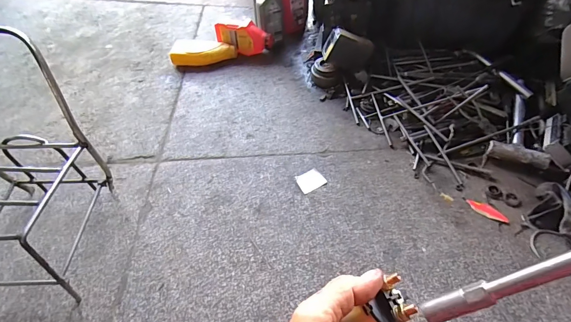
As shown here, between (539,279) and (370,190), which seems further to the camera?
(370,190)

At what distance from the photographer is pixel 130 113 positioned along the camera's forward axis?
3.693 feet

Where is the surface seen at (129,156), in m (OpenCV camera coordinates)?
(-0.460, -0.014, 1.000)

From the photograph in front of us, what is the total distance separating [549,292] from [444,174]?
33.8 cm

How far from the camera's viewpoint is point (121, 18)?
1.618m

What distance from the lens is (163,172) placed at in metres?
0.953

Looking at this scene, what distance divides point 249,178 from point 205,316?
0.364 m

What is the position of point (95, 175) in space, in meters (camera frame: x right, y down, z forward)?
(-0.535, 0.041, 0.953)

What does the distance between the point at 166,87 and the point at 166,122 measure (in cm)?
19.0

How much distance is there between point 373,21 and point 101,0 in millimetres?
1444

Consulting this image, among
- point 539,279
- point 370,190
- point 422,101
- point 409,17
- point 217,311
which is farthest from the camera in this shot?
point 409,17

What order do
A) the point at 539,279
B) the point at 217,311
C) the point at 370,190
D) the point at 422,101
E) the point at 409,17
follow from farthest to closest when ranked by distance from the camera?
1. the point at 409,17
2. the point at 422,101
3. the point at 370,190
4. the point at 217,311
5. the point at 539,279

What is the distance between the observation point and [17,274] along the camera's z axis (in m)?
0.749

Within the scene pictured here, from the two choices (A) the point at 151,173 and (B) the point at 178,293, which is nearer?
(B) the point at 178,293

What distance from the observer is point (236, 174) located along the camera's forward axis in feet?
3.081

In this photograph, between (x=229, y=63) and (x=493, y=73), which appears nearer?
(x=493, y=73)

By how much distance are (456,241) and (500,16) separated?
0.791 m

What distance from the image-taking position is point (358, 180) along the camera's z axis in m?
0.917

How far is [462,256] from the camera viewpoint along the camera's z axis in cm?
77.2

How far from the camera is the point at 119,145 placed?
40.40 inches

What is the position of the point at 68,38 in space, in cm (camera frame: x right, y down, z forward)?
(-96.0, -53.9, 149.7)

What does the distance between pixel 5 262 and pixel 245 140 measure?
2.127 feet

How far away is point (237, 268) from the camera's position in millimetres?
759
